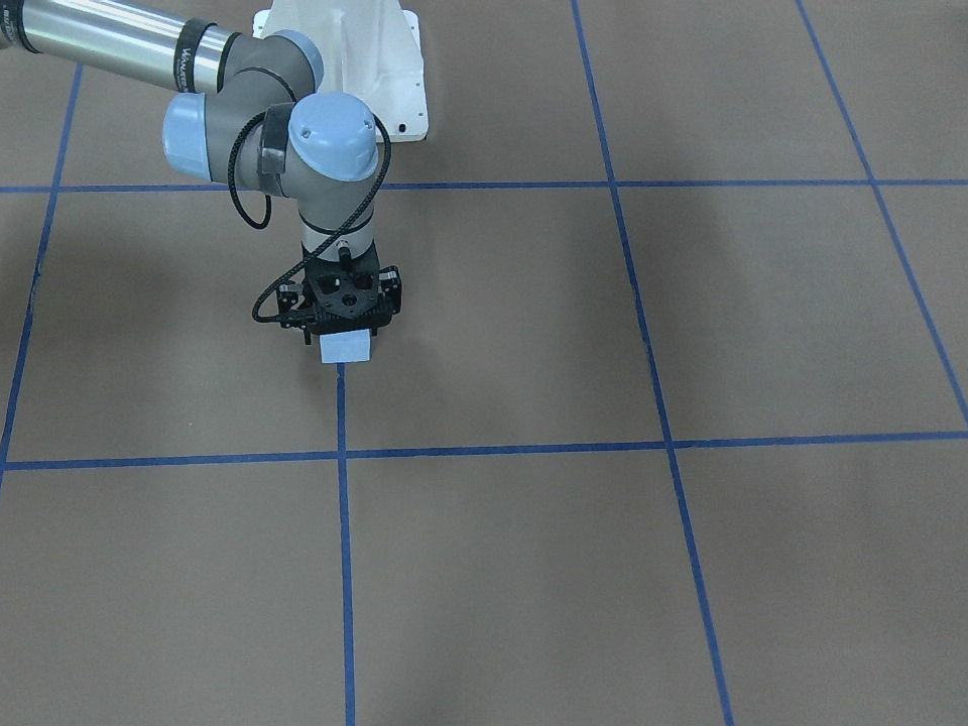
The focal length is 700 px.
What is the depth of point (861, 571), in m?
0.81
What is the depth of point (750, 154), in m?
1.06
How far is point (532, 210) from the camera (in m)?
1.00
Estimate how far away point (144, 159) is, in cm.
100.2
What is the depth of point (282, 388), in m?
0.87
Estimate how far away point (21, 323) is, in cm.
88.5
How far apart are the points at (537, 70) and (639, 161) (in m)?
0.23
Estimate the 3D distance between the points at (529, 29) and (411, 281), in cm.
52.4
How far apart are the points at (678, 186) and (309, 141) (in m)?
0.66
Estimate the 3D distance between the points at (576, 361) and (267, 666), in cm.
51.9
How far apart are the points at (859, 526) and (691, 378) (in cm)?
25.3
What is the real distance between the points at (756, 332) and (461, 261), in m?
0.41
